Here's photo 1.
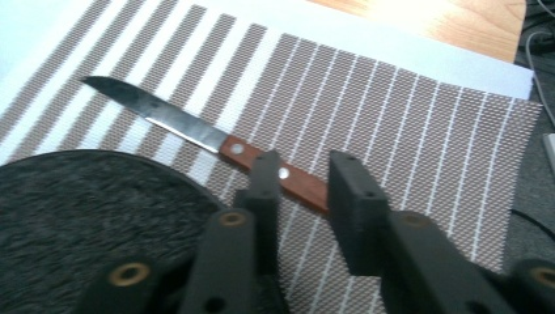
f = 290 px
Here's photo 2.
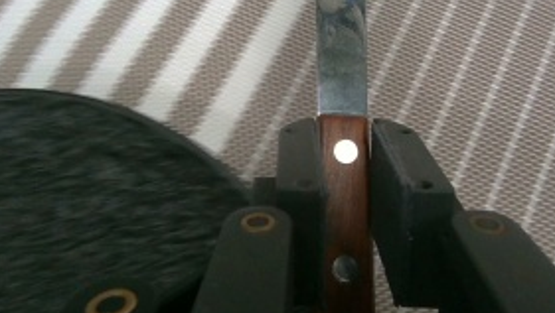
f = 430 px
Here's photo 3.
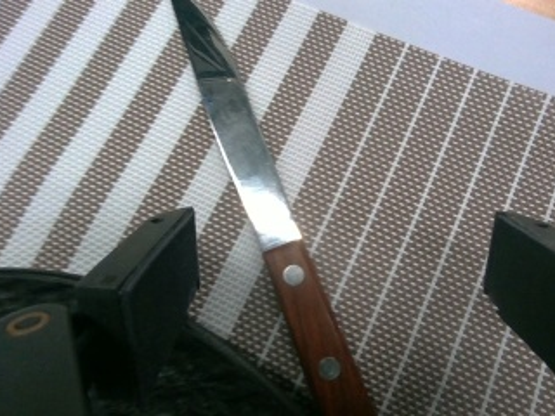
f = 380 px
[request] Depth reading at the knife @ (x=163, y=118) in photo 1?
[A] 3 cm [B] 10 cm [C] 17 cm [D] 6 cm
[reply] [C]
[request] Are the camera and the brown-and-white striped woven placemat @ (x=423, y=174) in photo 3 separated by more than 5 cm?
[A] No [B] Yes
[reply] [B]
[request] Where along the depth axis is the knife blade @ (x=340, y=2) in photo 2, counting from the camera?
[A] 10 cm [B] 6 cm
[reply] [A]
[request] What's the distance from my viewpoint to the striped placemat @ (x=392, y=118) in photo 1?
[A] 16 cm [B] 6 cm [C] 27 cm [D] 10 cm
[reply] [A]
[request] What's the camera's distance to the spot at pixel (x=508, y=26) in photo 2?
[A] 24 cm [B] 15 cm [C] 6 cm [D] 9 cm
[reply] [B]
